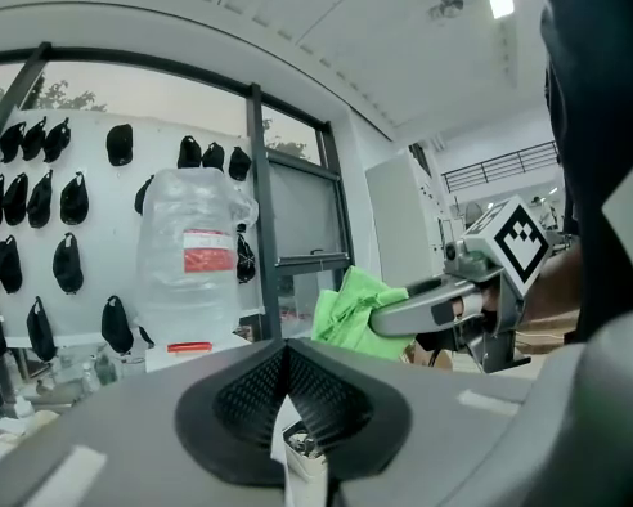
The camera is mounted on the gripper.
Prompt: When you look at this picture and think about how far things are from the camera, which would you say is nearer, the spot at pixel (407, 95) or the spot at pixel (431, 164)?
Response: The spot at pixel (407, 95).

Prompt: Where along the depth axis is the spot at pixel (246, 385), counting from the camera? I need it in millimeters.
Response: Approximately 70mm.

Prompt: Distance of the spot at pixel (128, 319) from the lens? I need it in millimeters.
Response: Approximately 634mm.

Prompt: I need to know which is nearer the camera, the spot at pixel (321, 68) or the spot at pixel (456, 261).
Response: The spot at pixel (456, 261).

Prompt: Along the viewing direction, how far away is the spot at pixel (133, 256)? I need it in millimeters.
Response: Approximately 683mm.

